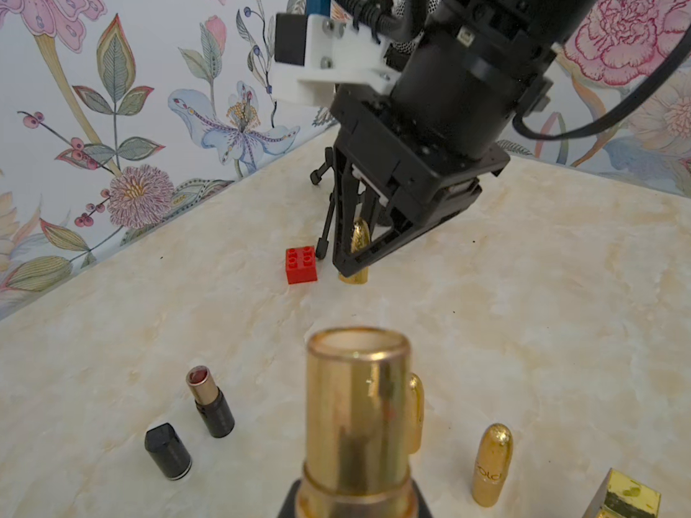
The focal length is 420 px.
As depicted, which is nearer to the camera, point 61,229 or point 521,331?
point 521,331

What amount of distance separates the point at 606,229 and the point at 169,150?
563 mm

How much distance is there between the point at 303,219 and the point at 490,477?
37.0 centimetres

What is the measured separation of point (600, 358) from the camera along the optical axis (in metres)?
0.350

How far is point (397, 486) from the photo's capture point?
7.1cm

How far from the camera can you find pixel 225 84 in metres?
0.612

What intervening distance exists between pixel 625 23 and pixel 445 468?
0.566 metres

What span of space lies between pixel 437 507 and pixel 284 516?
236 mm

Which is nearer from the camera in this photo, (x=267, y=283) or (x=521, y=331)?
(x=521, y=331)

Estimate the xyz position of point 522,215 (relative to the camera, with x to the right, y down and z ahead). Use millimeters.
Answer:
(218, -50, 510)

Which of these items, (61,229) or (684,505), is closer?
(684,505)

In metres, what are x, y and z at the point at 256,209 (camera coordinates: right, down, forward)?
(-0.120, -0.062, 0.573)

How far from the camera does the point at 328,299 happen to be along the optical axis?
1.421 feet

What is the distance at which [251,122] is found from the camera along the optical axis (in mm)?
669

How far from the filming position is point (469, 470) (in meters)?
0.292

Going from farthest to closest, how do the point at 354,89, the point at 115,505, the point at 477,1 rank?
1. the point at 115,505
2. the point at 354,89
3. the point at 477,1

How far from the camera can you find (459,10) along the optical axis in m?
0.165

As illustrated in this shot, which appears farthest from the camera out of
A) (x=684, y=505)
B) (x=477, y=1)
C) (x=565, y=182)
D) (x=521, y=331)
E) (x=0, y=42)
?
(x=565, y=182)

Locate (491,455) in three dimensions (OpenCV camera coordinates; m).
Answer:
(0.085, 0.107, 0.239)

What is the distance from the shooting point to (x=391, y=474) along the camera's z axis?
70mm

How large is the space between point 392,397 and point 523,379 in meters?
0.317

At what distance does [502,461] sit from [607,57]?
1.823 feet

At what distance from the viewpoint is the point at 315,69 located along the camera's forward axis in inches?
8.96
